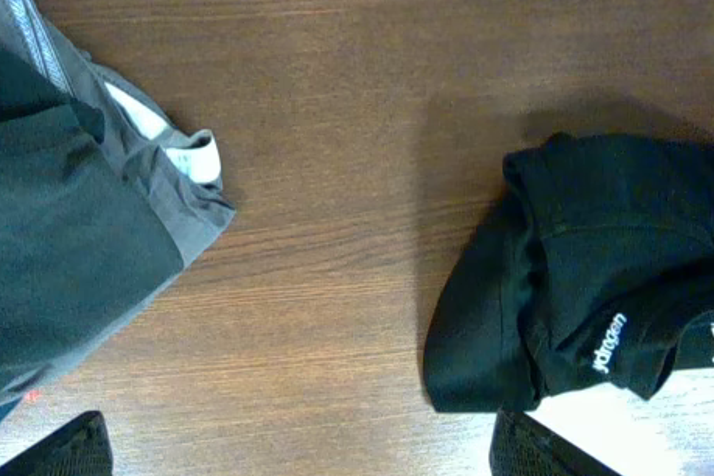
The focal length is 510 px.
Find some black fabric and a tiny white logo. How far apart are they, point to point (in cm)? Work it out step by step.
Black fabric: at (626, 279), depth ≈ 29.5 cm
Tiny white logo: at (612, 336), depth ≈ 30.4 cm
Offset in the image plane ≈ 3.5 cm
Depth offset = 30.4 - 29.5 = 0.9 cm
Distance = √(offset in the image plane² + depth offset²) = √(3.5² + 0.9²) = 3.6 cm
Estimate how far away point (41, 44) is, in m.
0.27
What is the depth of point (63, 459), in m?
0.08
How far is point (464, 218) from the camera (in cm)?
34.6
